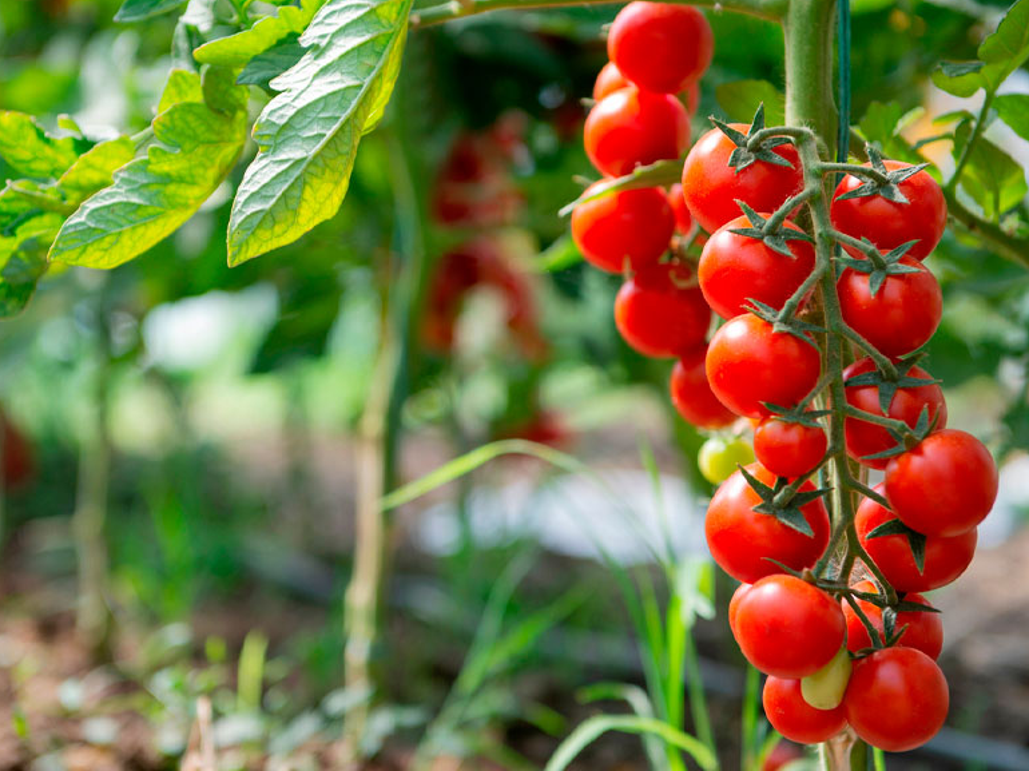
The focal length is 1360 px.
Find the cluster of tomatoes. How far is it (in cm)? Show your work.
Position in the image: (778, 388)
Edge pixels: (643, 3), (918, 740)
Apparent size = √((918 - 643)² + (740 - 3)²) = 787 px
True size ≈ 18.7 cm
Depth = focal length · true size / apparent size = 1360 · 18.7 / 787 = 32.3 cm
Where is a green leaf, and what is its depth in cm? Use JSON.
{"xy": [321, 116], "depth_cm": 32.8}
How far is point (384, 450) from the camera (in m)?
0.632
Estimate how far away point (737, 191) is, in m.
0.328
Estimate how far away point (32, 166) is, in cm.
38.7
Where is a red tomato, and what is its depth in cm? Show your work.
Position in the image: (732, 186)
Edge pixels: (683, 185), (801, 177)
Apparent size = √((801 - 683)² + (185 - 177)²) = 118 px
True size ≈ 2.9 cm
Depth = focal length · true size / apparent size = 1360 · 2.9 / 118 = 33.4 cm
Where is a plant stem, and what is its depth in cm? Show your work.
Position in the image: (384, 429)
Edge pixels: (354, 747), (408, 107)
Apparent size = √((408 - 354)² + (747 - 107)²) = 642 px
True size ≈ 29.8 cm
Depth = focal length · true size / apparent size = 1360 · 29.8 / 642 = 63.1 cm
